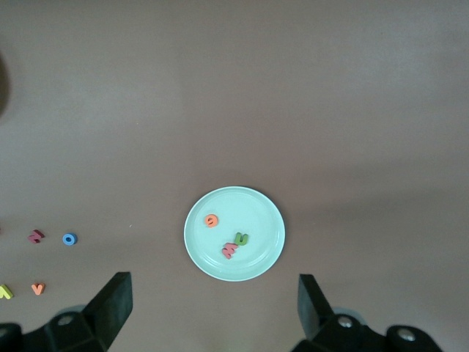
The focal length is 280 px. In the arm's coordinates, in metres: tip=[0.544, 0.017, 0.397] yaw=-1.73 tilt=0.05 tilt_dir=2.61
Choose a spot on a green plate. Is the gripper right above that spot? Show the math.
Green plate: at (256, 213)
Going straight down, the gripper lands at: (232, 174)
Gap right in the picture ≈ 0.047 m
Gap up in the picture ≈ -0.077 m
Picture right, in the arm's axes = (cos(yaw), sin(yaw)) = (cos(-1.73), sin(-1.73)) = (-0.159, -0.987)
Picture up, in the arm's axes = (-sin(yaw), cos(yaw)) = (0.987, -0.159)
Move = gap right × picture right + gap up × picture up = 0.047 × (-0.159, -0.987) + (-0.077) × (0.987, -0.159) = (-0.083, -0.034) m
New position = tip + move = (0.544, 0.017) + (-0.083, -0.034) = (0.461, -0.017) m
Length of the move = √((-0.083)² + (-0.034)²) = 0.090 m
Lined up (within 0.02 m)? 0.090 ≥ 0.02, so no
